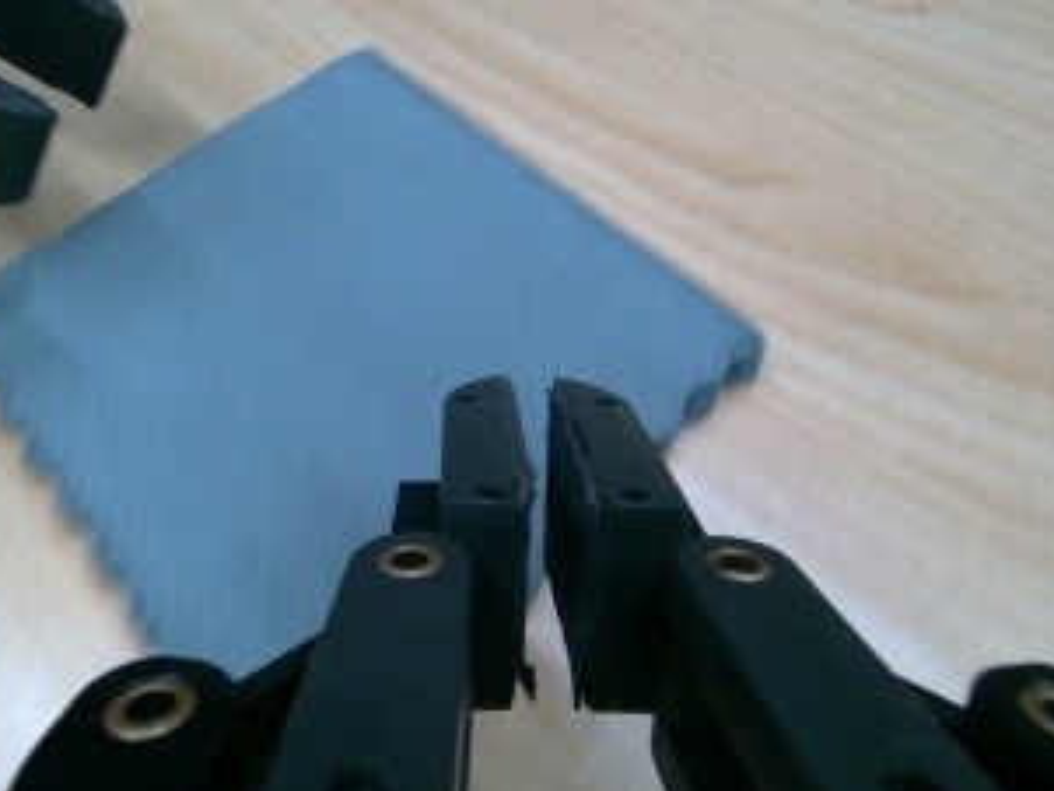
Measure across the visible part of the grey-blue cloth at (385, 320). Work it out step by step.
Physical size ≈ 12.3 cm
Edges: (70, 511), (580, 203)
Apparent size = √((580 − 70)² + (511 − 203)²) = 596 px
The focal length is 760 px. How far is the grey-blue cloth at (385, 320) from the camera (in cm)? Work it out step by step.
Distance = focal length × physical size ÷ apparent size = 760 × 12.3 ÷ 596 = 15.7 cm
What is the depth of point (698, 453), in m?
0.140
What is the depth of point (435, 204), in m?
0.175
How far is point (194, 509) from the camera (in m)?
0.135
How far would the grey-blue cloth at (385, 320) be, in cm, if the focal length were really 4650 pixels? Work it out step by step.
Distance = focal length × physical size ÷ apparent size = 4650 × 12.3 ÷ 596 = 96.0 cm
